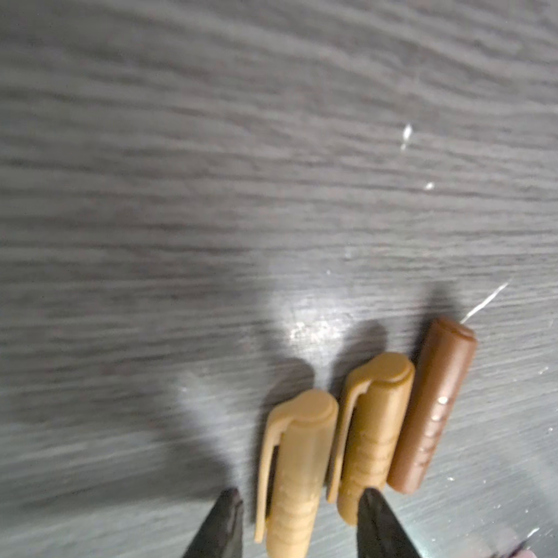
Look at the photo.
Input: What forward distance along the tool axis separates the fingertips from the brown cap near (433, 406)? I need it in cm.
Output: 1.5
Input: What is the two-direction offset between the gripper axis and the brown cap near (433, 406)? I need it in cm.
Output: right: 3.8 and up: 2.1
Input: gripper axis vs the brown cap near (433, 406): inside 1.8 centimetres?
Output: No.
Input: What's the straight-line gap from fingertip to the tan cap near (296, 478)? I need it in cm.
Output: 1.2
